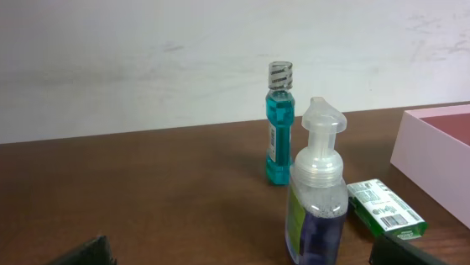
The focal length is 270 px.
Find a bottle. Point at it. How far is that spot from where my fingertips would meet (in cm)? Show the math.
Where the fingertips would meet: pixel (242, 248), depth: about 9.5 cm
Bottle: pixel (317, 198), depth: about 23.1 cm
Ahead = object depth - fingertip depth = 23.1 - 9.5 = 13.6 cm
Right of the fingertips: about 6.2 cm
Down from the fingertips: about 0.6 cm
Straight-line distance = sqrt(ahead^2 + right^2 + down^2) = sqrt(13.6^2 + 6.2^2 + 0.6^2) = 15.0 cm
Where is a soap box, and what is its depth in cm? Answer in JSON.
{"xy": [389, 217], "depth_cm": 31.2}
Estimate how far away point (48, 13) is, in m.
0.485
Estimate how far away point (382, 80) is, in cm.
64.2
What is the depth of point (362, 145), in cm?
52.0
